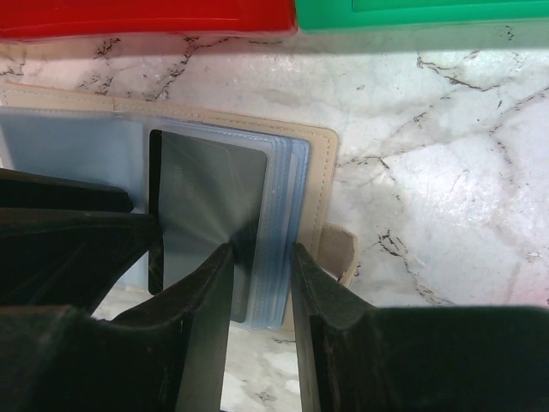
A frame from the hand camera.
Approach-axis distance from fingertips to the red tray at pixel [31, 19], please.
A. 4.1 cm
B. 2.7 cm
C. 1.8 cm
A
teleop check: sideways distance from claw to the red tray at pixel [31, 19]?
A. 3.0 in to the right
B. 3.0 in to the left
B
